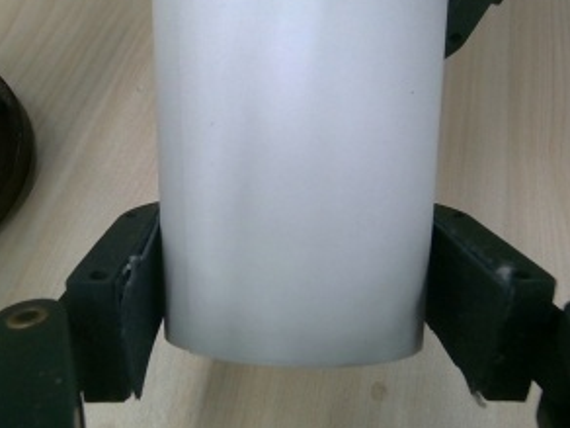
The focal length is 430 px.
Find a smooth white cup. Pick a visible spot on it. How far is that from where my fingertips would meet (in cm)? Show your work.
Where the fingertips would meet: pixel (286, 233), depth: about 11.4 cm
Smooth white cup: pixel (295, 157), depth: about 6.6 cm
Forward = object depth - fingertip depth = 6.6 - 11.4 = -4.8 cm
Right of the fingertips: about -0.2 cm
Down from the fingertips: about -1.5 cm
Distance = sqrt(forward^2 + right^2 + down^2) = sqrt((-4.8)^2 + (-0.2)^2 + (-1.5)^2) = 5.0 cm
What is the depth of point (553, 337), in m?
0.066
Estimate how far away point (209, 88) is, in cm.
6.8
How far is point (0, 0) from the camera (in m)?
0.215
